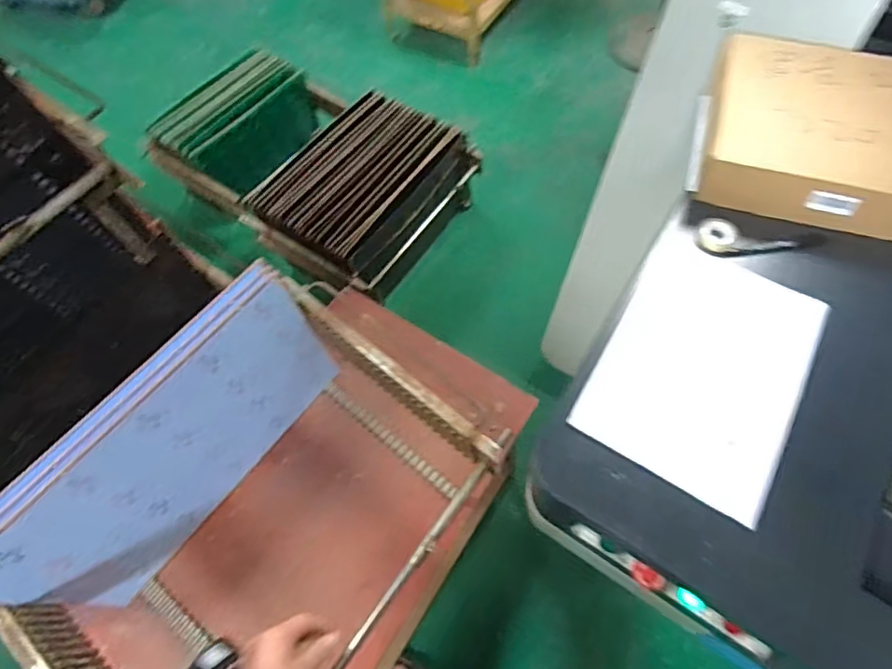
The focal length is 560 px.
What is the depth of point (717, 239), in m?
0.741
